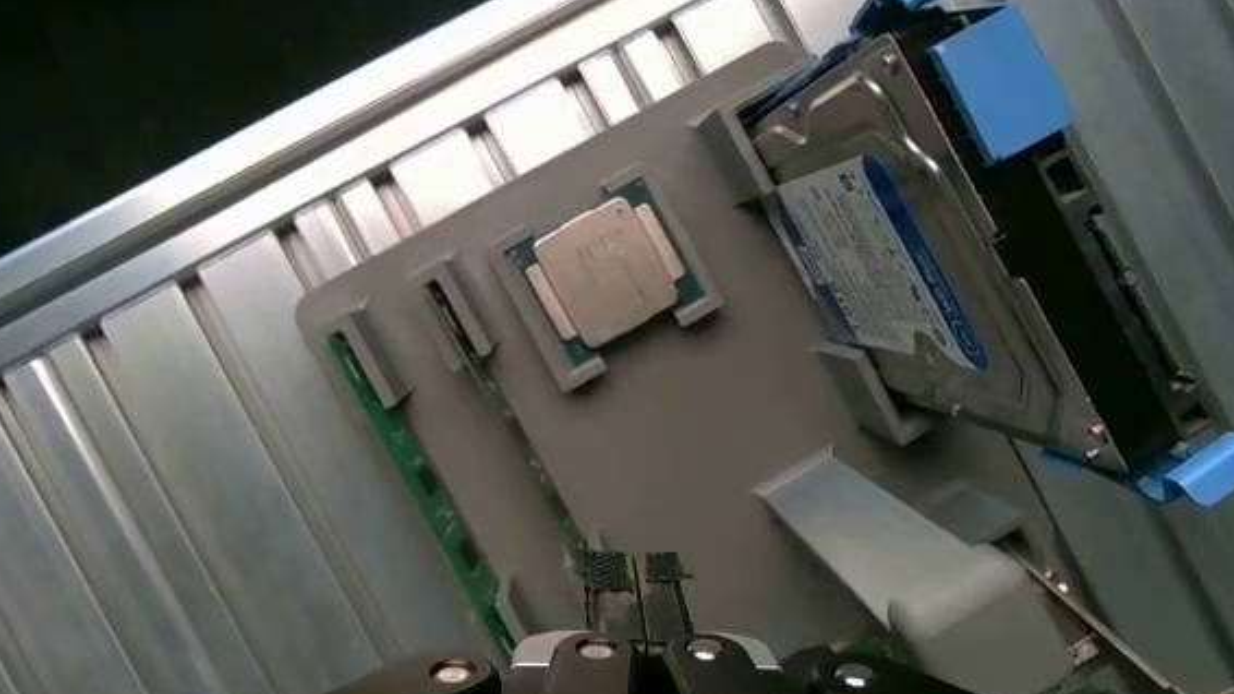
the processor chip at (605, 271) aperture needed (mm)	48
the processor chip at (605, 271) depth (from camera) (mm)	297
